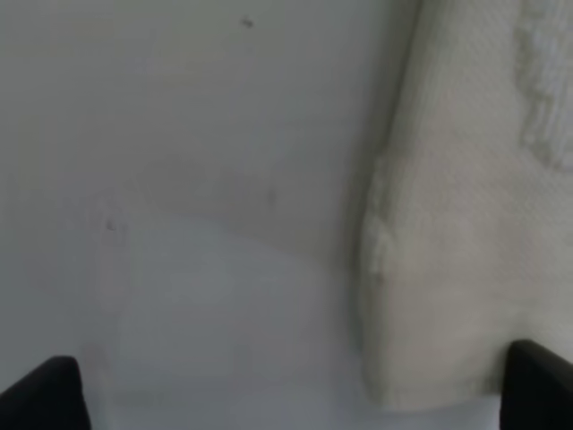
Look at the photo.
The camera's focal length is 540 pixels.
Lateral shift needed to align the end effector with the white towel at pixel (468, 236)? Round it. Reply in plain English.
Roughly 3 cm to the right.
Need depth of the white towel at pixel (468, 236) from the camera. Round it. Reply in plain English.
10 cm.
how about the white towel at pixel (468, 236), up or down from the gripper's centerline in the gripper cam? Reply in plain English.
Up.
